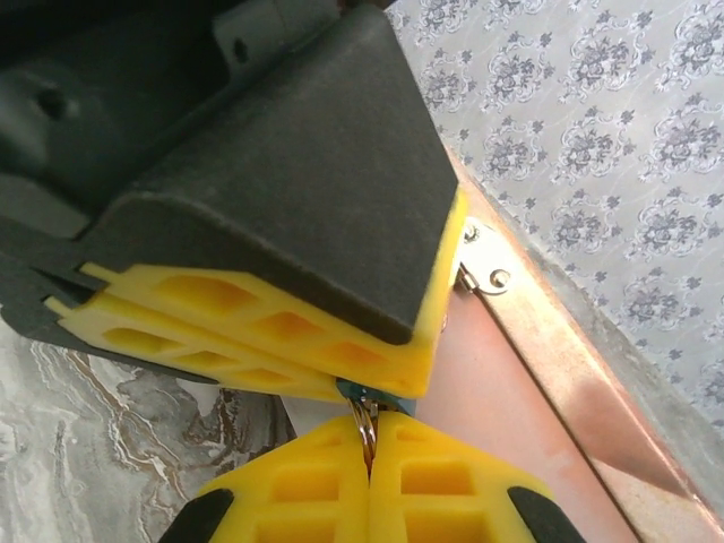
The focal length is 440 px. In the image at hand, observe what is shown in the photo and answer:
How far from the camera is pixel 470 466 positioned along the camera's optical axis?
0.228 ft

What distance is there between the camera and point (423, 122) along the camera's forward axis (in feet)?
0.24

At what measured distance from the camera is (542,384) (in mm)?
100

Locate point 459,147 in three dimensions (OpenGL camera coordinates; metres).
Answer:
(0.119, 0.154, -0.547)

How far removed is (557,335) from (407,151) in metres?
0.06

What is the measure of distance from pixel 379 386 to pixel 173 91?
0.180ft

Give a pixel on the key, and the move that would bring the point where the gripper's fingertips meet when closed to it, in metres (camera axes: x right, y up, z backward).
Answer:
[364,428], offset (-0.001, 0.006, 0.010)

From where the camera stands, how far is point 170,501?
0.17 meters

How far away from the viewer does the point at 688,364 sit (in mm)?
486

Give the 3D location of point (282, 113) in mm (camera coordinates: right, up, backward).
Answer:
(-9, 17, -49)

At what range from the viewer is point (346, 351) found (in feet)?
0.22

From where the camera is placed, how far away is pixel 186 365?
7.7 cm

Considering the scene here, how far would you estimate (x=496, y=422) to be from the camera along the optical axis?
0.10 meters

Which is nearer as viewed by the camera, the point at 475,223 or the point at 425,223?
the point at 425,223

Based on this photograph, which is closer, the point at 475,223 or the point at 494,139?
the point at 475,223

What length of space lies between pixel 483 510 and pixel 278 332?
0.04 meters

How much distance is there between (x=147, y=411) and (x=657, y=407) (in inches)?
17.84

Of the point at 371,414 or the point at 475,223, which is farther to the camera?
the point at 475,223
